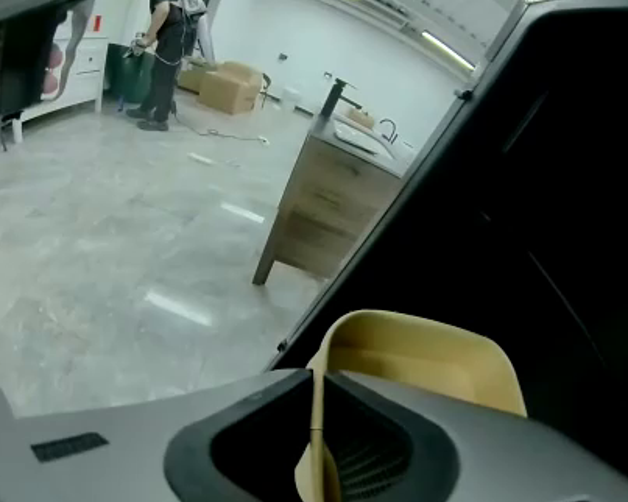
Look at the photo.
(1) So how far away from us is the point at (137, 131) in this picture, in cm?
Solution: Somewhere near 174.9 centimeters.
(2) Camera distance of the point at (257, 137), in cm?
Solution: Roughly 268.4 centimeters from the viewpoint.
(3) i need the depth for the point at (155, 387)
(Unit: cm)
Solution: About 63.9 centimeters.
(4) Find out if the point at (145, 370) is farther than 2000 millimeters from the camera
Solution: No
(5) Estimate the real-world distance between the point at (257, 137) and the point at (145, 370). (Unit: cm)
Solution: roughly 270.0 centimeters
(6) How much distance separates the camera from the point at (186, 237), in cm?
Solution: The point at (186, 237) sits about 116.0 centimeters away.
